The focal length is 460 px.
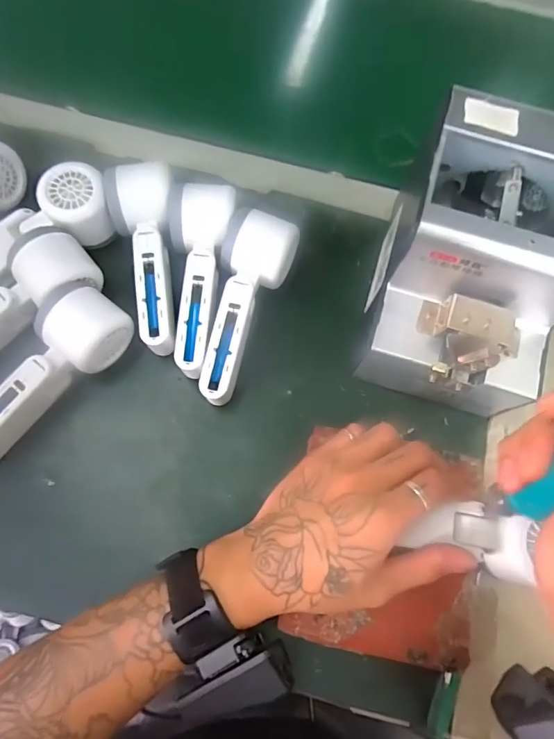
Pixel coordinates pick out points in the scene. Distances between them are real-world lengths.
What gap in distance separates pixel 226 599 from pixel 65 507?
18.0 cm

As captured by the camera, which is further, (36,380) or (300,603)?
(36,380)

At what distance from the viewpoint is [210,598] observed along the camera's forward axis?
279 millimetres

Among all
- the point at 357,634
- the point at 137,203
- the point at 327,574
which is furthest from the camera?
the point at 137,203

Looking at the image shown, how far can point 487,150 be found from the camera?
1.040ft

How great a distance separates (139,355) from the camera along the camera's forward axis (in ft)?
1.299

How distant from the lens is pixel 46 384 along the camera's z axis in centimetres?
35.7

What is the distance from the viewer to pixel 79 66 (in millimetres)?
1118

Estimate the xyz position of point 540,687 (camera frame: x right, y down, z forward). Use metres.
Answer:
(0.133, 0.161, 0.234)

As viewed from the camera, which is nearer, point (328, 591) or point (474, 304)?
point (328, 591)

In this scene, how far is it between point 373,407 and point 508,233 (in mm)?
175

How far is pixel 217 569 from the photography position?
0.292m

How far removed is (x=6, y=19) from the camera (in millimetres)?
971

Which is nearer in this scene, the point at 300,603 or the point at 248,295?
the point at 300,603

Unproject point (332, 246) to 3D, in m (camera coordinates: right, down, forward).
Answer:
(0.052, -0.116, 0.435)

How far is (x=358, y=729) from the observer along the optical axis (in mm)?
445

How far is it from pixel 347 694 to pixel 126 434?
0.258 metres

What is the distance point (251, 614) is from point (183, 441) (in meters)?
0.153

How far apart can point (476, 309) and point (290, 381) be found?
0.520 ft

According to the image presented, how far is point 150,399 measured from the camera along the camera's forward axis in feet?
1.286

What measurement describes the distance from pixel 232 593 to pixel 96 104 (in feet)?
4.174

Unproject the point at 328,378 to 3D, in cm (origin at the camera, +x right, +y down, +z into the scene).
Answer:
(4.4, 0.8, 40.2)

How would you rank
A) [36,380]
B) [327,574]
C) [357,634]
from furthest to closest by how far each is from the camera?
[36,380]
[357,634]
[327,574]
